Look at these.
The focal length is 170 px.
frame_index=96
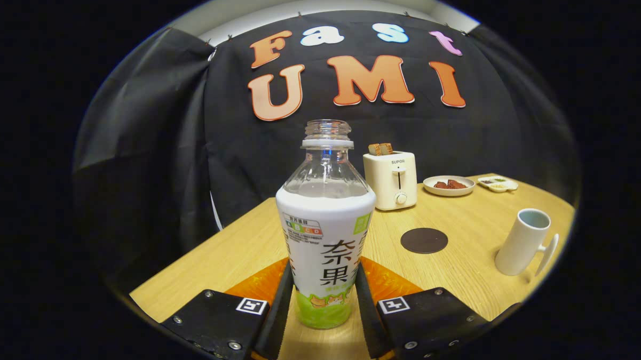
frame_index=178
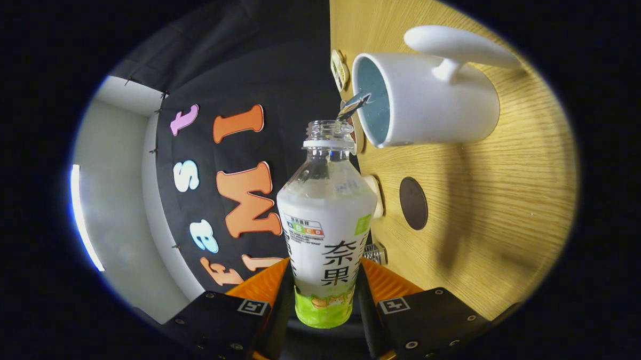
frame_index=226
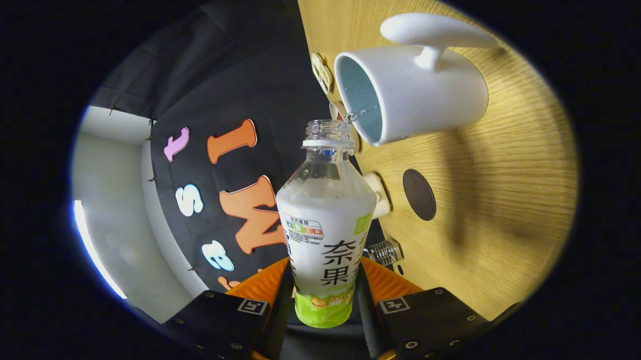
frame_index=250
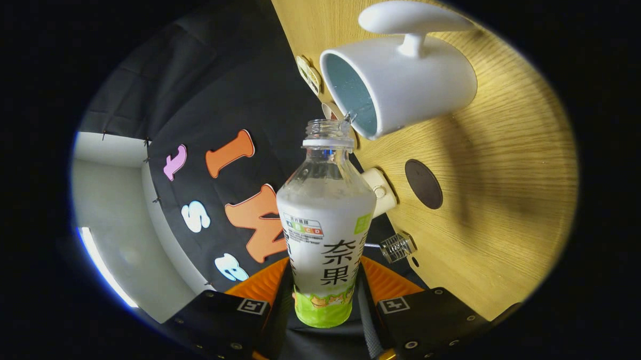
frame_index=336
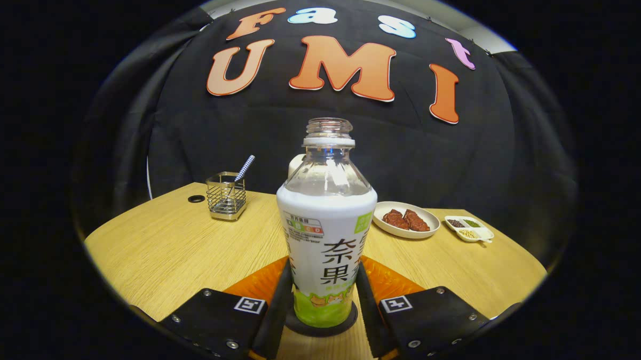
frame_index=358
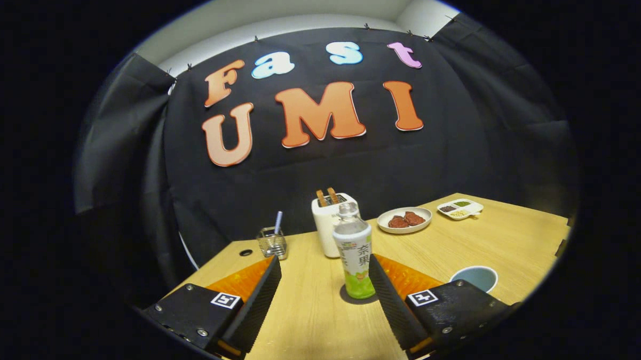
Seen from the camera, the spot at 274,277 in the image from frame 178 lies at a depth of 0.104 meters.
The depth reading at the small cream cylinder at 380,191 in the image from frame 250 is 0.389 meters.
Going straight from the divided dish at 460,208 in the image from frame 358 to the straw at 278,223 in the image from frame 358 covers 0.647 meters.
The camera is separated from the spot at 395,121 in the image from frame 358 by 0.679 meters.
